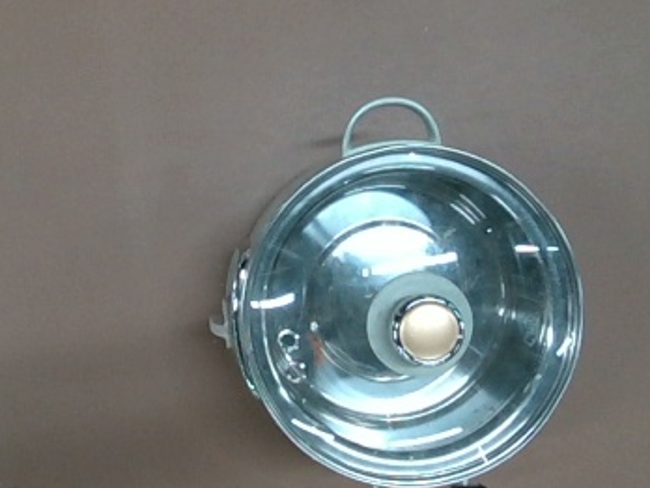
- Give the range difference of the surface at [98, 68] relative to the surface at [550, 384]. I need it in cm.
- 8.8 cm
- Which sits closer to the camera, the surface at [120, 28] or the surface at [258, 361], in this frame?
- The surface at [258, 361]
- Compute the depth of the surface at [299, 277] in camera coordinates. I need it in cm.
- 58.5 cm
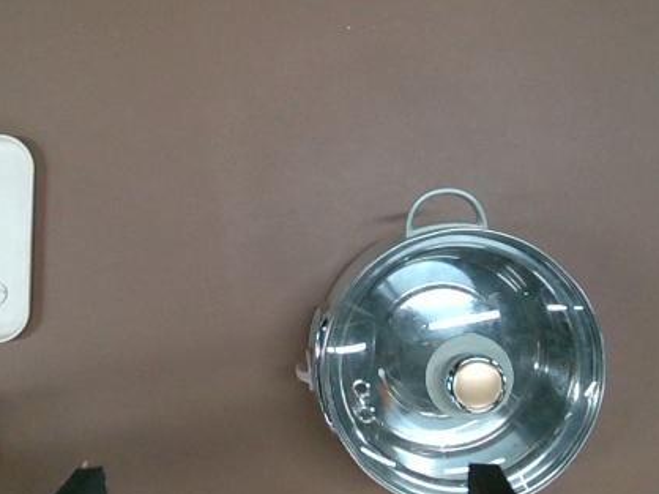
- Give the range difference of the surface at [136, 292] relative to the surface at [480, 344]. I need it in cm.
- 16.8 cm
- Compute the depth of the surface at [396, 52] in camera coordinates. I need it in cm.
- 65.3 cm
